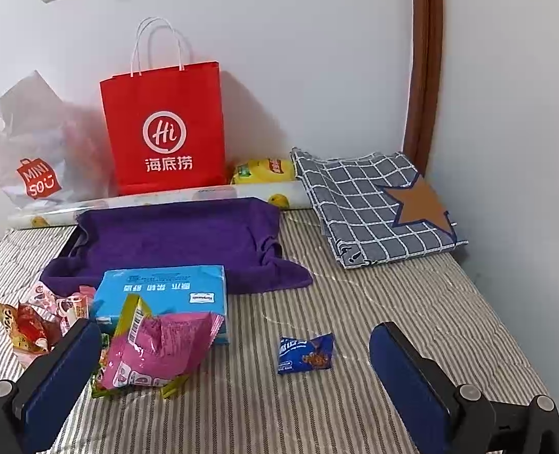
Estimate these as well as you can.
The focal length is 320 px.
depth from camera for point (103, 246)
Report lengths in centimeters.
Estimated at 48.2 centimeters.

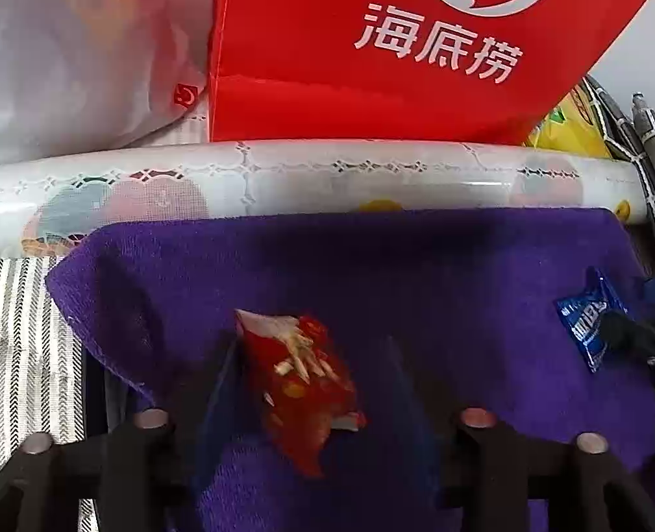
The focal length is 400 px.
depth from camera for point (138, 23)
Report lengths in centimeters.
Estimated at 15.0 centimeters.

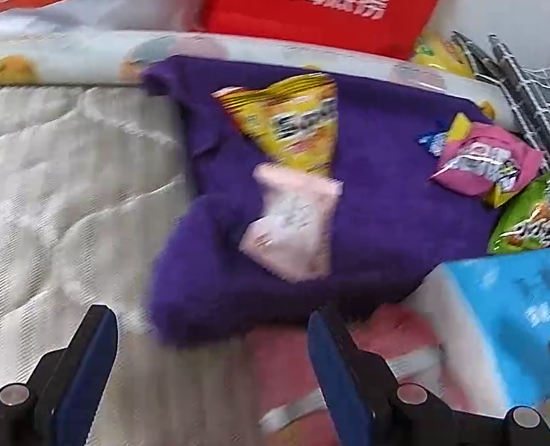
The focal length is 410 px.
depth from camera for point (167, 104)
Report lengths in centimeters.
Estimated at 30.7 centimeters.

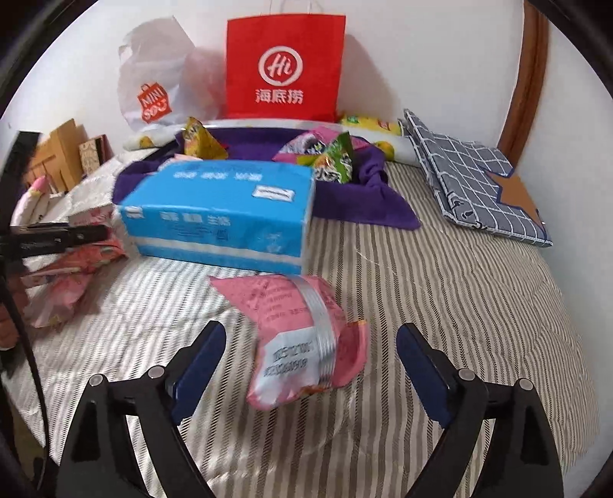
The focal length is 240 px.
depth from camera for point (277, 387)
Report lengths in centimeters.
Estimated at 9.1 centimeters.

